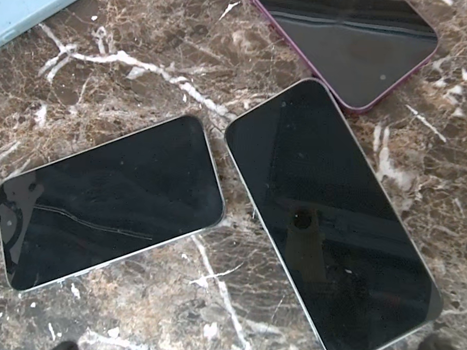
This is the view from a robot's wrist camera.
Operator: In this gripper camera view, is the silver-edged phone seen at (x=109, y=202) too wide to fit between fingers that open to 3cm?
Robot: yes
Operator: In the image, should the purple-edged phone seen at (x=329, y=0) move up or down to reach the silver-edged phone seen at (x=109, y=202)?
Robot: down
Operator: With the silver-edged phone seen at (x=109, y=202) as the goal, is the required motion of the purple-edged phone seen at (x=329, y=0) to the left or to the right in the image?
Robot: left
